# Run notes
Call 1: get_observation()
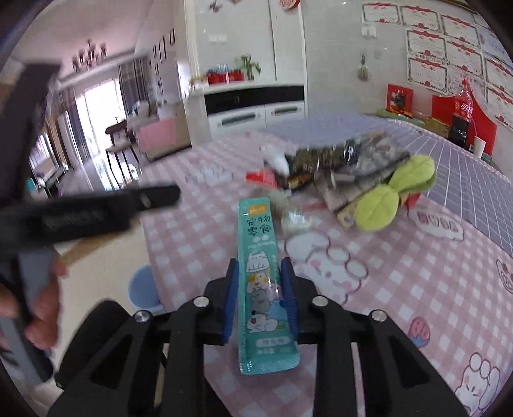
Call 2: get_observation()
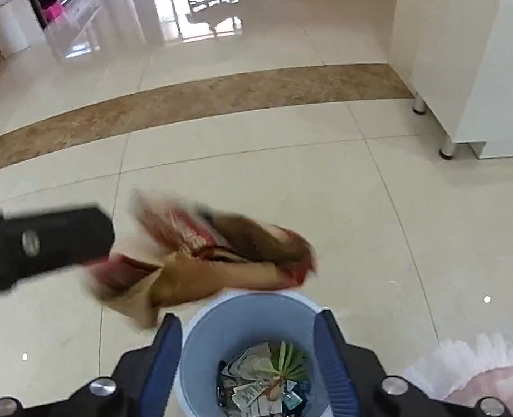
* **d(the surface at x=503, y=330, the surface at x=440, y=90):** 72.3cm
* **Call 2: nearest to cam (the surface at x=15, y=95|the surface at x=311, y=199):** the surface at x=311, y=199
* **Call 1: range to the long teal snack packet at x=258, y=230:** 15.7cm
